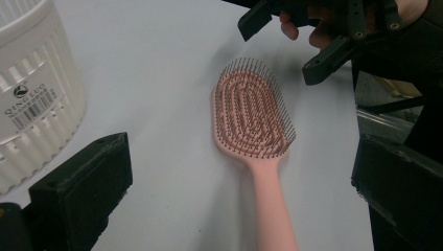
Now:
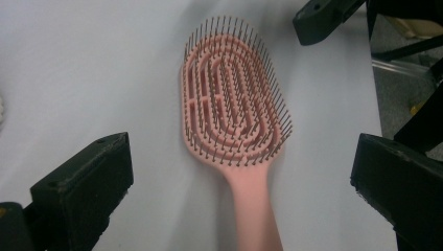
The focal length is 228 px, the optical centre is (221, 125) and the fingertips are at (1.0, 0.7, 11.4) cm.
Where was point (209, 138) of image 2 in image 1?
[235, 139]
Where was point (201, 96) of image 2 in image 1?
[228, 111]
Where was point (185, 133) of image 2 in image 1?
[216, 135]
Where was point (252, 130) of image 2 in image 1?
[266, 137]
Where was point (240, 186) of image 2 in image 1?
[259, 172]
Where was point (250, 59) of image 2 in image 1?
[265, 90]
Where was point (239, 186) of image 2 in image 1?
[258, 171]
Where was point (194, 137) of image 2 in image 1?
[224, 138]
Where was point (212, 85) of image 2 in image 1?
[237, 104]
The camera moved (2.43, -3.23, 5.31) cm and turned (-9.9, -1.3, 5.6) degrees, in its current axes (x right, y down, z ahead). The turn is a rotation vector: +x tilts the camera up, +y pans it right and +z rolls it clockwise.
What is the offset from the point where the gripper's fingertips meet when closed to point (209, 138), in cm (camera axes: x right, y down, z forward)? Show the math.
In image 1: (235, 139)
Lens distortion: small
Without the rotation = (235, 139) rotated by (9.9, 1.3, -5.6) degrees = (240, 98)
Disparity in y = 98 − 138 = -40 px
Pixels from centre = 98 − 125 = -27 px
Depth = (focal length × move down − pixels from centre × move ahead) / disparity = (228 × (-3.23) − (-27) × 5.31) / (-40) = (-736.44 − (-143.37)) / (-40) = -593.07 / (-40) = 14.8 cm
Right of the camera = (x − centre x) × depth / focal length = (209 − 221) × 14.8 / 228 = -0.8 cm
Down from the camera = (y − centre y) × depth / focal length = (138 − 125) × 14.8 / 228 = 0.8 cm
Offset = (right, down, depth) − fingertips = (-0.8, 0.8, 14.8) − (1.0, 0.7, 11.4) = (-1.8, 0.1, 3.4) cm
Between the fingers? no
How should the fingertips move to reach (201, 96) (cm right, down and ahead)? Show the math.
In image 1: (228, 111)
Lens distortion: small
Without the rotation = (228, 111) rotated by (9.9, 1.3, -5.6) degrees = (230, 70)
Disparity in x = 230 − 201 = 29 px
Pixels from centre = 230 − 221 = 9 px
Depth = (focal length × move right − pixels from centre × move ahead) / disparity = (228 × 2.43 − 9 × 5.31) / 29 = (554.04 − 47.79) / 29 = 506.25 / 29 = 17.5 cm
Right of the camera = (x − centre x) × depth / focal length = (201 − 221) × 17.5 / 228 = -1.5 cm
Down from the camera = (y − centre y) × depth / focal length = (96 − 125) × 17.5 / 228 = -2.2 cm
Offset = (right, down, depth) − fingertips = (-1.5, -2.2, 17.5) − (1.0, 0.7, 11.4) = (-2.5, -2.9, 6.1) cm
Between the fingers? no
